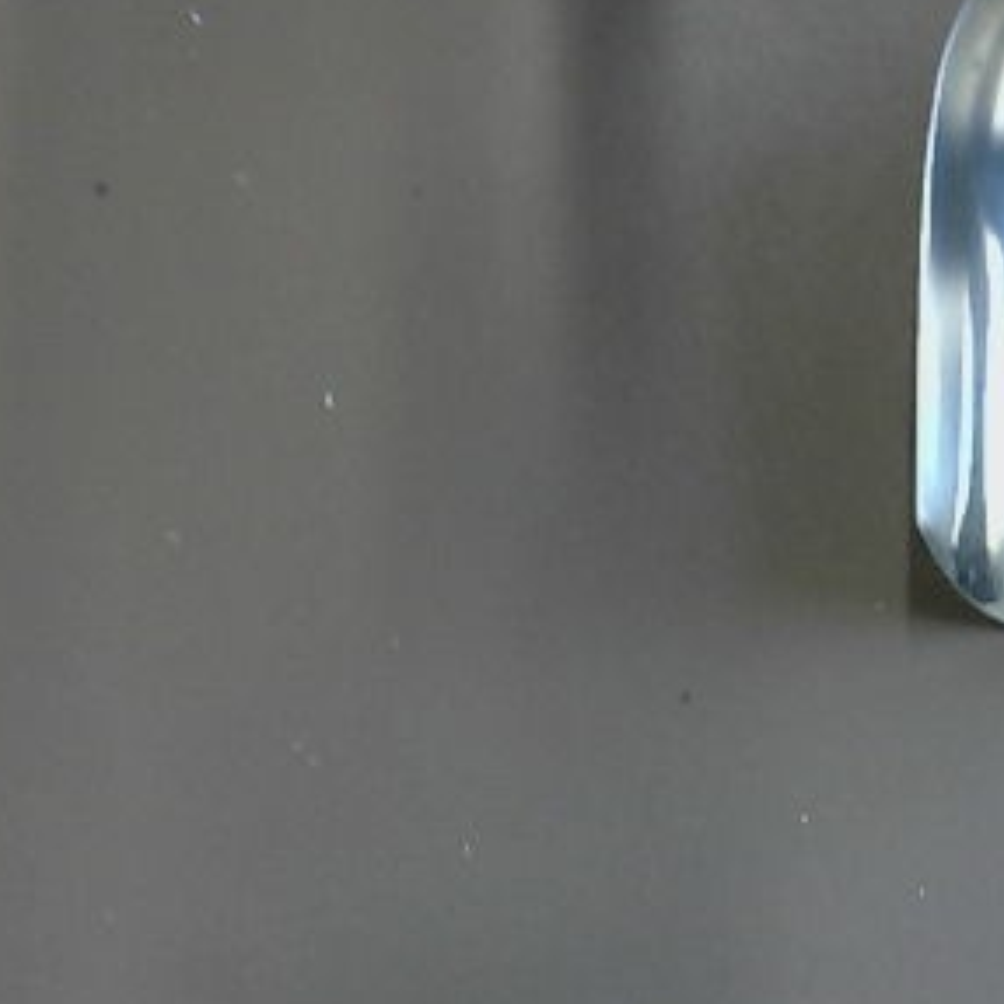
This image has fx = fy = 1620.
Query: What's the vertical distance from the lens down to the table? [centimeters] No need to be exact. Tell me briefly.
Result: The camera is 32cm above the table.
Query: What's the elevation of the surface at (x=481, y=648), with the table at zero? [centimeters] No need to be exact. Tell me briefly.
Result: Measured up from the table, the surface at (x=481, y=648) is at 0cm.
